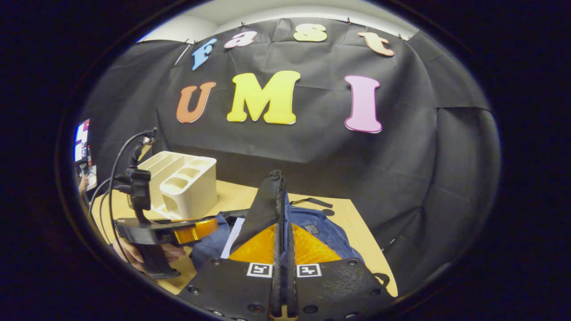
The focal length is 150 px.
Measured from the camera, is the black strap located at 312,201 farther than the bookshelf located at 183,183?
Yes.
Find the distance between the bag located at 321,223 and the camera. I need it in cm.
About 39.3 centimeters.
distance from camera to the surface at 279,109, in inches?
About 23.6 inches.
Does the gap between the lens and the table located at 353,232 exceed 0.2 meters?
Yes.
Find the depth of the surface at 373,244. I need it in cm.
About 36.1 centimeters.
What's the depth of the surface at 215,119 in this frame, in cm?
About 68.9 centimeters.
